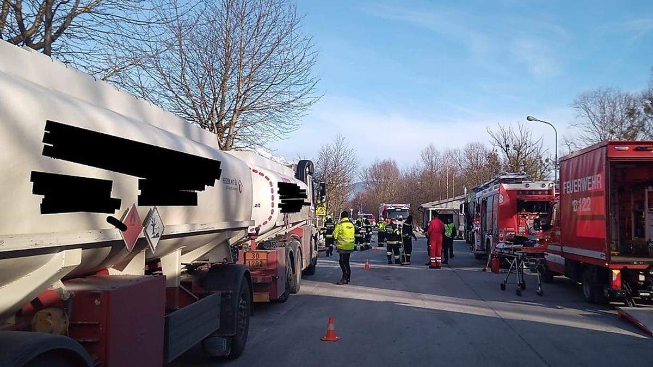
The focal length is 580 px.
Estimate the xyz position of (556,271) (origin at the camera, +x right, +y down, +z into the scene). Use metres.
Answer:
(5.81, 2.22, 14.57)

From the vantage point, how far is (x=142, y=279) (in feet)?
16.1

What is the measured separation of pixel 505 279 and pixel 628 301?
3364mm

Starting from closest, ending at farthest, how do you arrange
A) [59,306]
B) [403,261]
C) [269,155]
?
[59,306] < [269,155] < [403,261]

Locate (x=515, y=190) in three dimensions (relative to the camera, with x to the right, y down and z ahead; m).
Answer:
(6.45, 0.22, 19.77)

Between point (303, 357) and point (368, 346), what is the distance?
1.11 meters

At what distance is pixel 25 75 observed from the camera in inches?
155

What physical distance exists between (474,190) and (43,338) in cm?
2945

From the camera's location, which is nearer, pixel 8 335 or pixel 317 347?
pixel 8 335

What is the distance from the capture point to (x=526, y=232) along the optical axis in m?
19.5

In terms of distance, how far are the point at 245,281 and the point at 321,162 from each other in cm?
3869

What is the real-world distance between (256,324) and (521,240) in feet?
27.7

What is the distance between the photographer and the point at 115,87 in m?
5.42

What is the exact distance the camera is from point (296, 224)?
15367 mm

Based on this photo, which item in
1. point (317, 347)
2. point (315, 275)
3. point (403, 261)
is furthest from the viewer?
point (403, 261)

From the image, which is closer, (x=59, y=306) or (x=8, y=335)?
(x=8, y=335)

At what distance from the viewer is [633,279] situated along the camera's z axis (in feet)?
36.9

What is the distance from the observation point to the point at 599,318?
1059cm

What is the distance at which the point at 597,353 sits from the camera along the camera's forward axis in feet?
25.9

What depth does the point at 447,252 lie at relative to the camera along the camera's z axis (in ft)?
72.5

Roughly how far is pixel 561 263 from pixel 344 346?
8051 mm

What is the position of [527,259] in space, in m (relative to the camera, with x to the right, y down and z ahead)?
(4.81, 1.82, 13.82)

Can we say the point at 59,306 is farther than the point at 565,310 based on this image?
No
